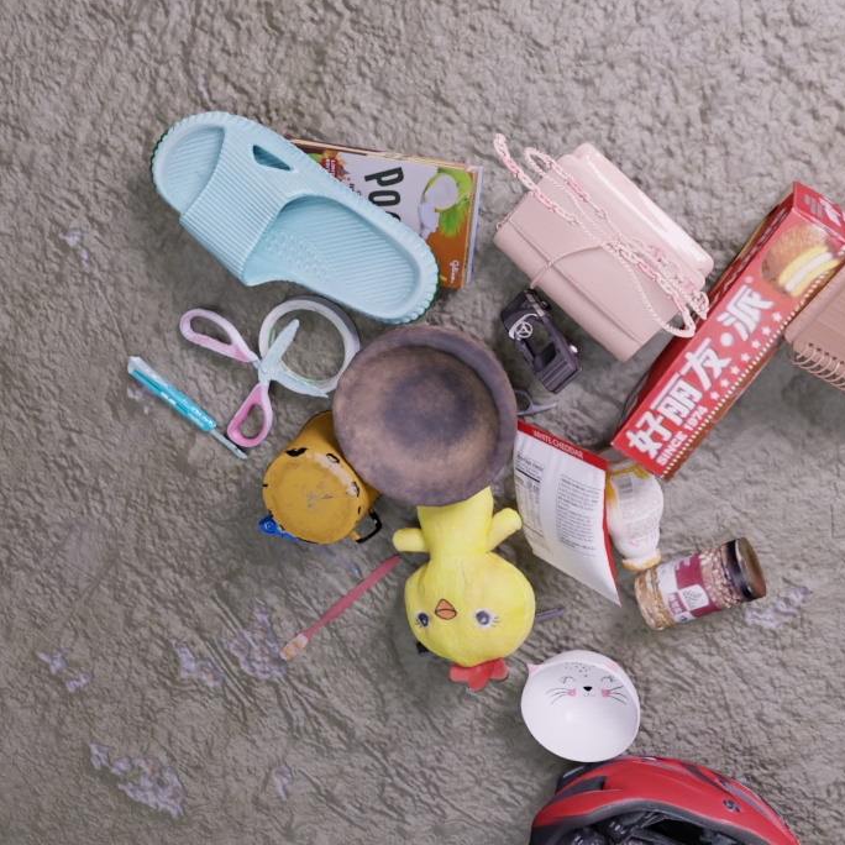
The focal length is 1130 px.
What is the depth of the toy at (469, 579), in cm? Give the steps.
Endpoints: (443, 506), (480, 690)
True span ≈ 17.6 cm
Span in the image = √((480 − 443)² + (690 − 506)²) = 188 px
Depth = focal length × true span / span in the image = 1130 × 17.6 / 188 = 105.8 cm
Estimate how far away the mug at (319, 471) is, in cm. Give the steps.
Endpoints: (306, 422), (374, 535)
True span ≈ 12.4 cm
Span in the image = √((374 − 306)² + (535 − 422)²) = 132 px
Depth = focal length × true span / span in the image = 1130 × 12.4 / 132 = 106.2 cm
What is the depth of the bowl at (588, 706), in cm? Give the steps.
Endpoints: (520, 708), (641, 708)
True span ≈ 11.7 cm
Span in the image = 641 − 520 = 121 px
Depth = focal length × true span / span in the image = 1130 × 11.7 / 121 = 109.3 cm
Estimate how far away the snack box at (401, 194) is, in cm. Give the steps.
Endpoints: (288, 141), (482, 170)
True span ≈ 17.0 cm
Span in the image = √((482 − 288)² + (170 − 141)²) = 196 px
Depth = focal length × true span / span in the image = 1130 × 17.0 / 196 = 98.0 cm
